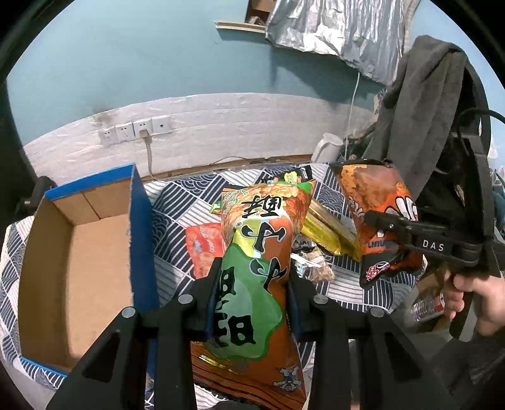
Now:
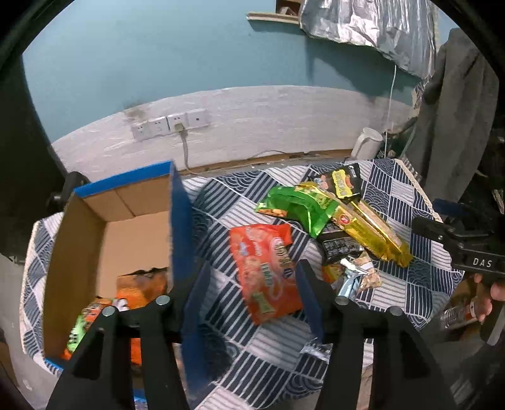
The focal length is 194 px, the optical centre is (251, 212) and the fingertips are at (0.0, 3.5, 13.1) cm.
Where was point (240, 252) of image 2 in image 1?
[194, 249]
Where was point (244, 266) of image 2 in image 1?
[198, 262]
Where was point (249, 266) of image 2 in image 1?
[203, 262]
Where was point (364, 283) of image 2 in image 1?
[315, 276]
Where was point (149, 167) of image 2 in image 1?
[113, 170]
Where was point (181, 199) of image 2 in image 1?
[141, 201]
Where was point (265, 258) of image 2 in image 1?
[217, 254]
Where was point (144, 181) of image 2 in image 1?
[108, 184]
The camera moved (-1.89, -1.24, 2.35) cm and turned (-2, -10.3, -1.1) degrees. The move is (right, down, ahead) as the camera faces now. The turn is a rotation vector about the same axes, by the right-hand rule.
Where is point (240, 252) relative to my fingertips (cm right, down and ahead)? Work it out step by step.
In image 1: (194, 249)
Lens distortion: too large to triangulate
Depth by eye ≈ 28.0 cm
Right of the camera = (x − centre x) × depth ÷ focal length = (240 − 251) × 28.0 ÷ 194 = -1.6 cm
Down from the camera = (y − centre y) × depth ÷ focal length = (252 − 212) × 28.0 ÷ 194 = 5.8 cm
From the fingertips = (right, down, depth) − fingertips = (-1.6, 5.8, 28.0) − (0.0, 3.5, 13.1) = (-1.6, 2.3, 14.9) cm
Between the fingers? no
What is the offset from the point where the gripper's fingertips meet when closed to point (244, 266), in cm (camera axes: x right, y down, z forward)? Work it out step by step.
In image 1: (198, 262)
Lens distortion: small
Without the rotation = (198, 262) rotated by (2, 10.3, 1.1) degrees = (234, 253)
Shift in y = 253 − 266 = -13 px
Pixels from centre = 253 − 212 = 41 px
Depth = (focal length × move down − pixels from centre × move ahead) ÷ shift = (194 × (-1.24) − 41 × 2.35) ÷ (-13) = (-240.56 − 96.35) ÷ (-13) = -336.91 ÷ (-13) = 25.9 cm
Right of the camera ≈ -1.0 cm
Down from the camera ≈ 7.4 cm
From the fingertips = (right, down, depth) − fingertips = (-1.0, 7.4, 25.9) − (0.0, 3.5, 13.1) = (-1.0, 3.9, 12.8) cm
Between the fingers? no
